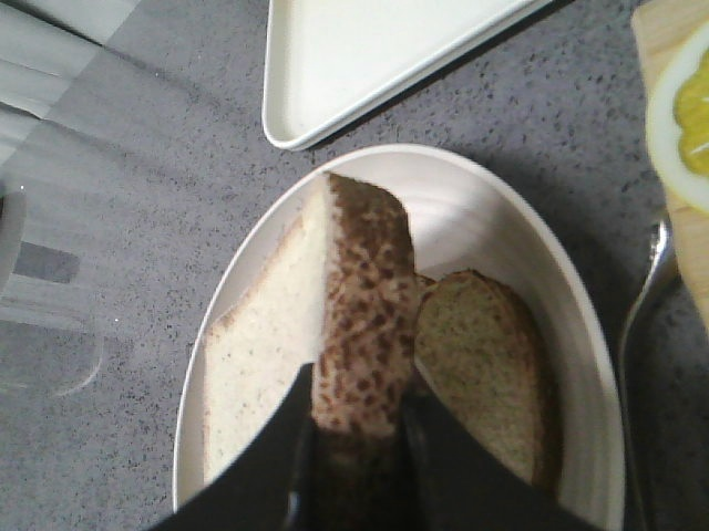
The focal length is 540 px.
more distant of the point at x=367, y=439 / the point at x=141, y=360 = point at x=141, y=360
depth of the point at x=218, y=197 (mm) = 338
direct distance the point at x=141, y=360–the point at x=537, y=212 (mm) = 267
